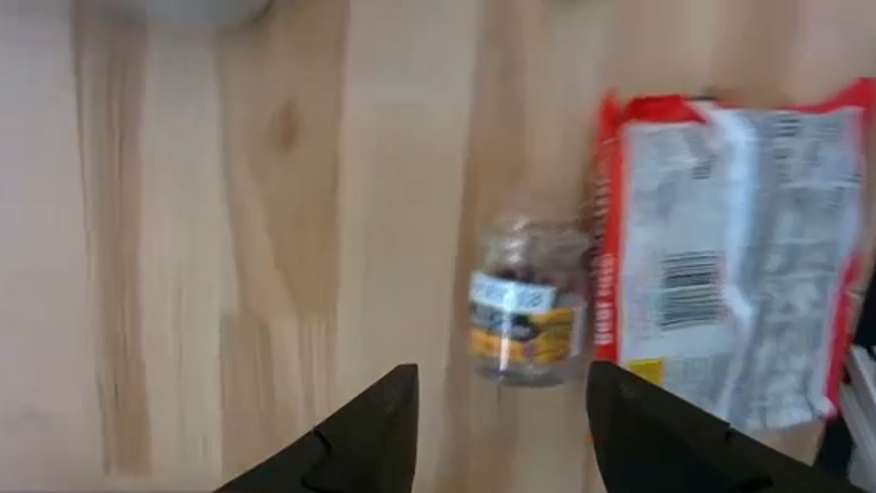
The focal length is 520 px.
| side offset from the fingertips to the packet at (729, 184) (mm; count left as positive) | -81 |
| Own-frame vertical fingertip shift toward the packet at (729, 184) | up |
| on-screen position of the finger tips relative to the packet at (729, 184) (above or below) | below |
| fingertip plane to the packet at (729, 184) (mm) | 79 |
